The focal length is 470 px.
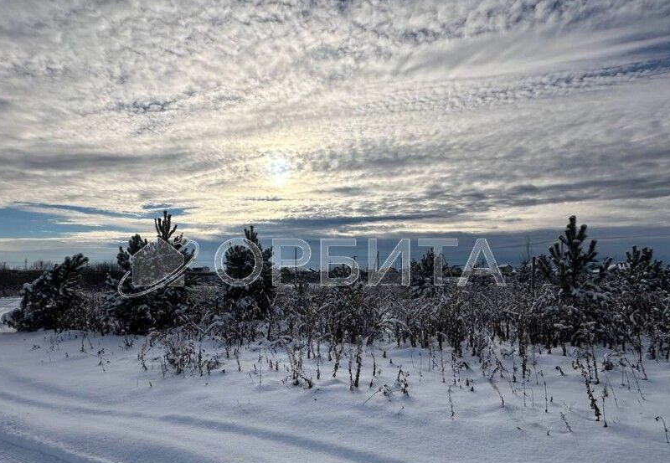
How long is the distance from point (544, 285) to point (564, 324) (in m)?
1.61

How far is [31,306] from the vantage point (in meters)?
11.9

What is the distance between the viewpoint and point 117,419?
523cm

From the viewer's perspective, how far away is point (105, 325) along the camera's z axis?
454 inches

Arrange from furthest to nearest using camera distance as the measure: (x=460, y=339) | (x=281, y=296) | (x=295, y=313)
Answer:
(x=281, y=296), (x=295, y=313), (x=460, y=339)

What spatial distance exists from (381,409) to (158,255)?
27.5ft

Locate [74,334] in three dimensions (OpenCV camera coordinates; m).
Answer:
(-6.35, 2.52, 11.13)

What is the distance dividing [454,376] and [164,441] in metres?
4.02

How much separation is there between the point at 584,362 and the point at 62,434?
7552 millimetres

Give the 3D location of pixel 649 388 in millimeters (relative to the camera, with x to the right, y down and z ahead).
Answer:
(3944, 1991, 6111)

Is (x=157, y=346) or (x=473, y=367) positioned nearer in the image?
(x=473, y=367)

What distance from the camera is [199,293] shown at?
13618 millimetres

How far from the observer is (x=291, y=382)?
20.8 ft

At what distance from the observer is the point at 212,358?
785cm

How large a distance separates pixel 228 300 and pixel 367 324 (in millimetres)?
3998

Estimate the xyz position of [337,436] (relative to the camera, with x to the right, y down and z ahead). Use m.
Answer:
(0.02, 2.03, 4.63)

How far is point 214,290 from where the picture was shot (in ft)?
44.3

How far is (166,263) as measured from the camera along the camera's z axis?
39.1 ft

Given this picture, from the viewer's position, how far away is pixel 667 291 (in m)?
14.5

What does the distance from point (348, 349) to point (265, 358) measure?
1510 mm

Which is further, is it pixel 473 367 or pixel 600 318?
pixel 600 318

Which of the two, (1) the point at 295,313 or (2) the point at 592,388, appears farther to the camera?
(1) the point at 295,313

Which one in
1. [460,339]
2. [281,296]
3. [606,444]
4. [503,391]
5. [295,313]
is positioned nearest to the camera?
[606,444]
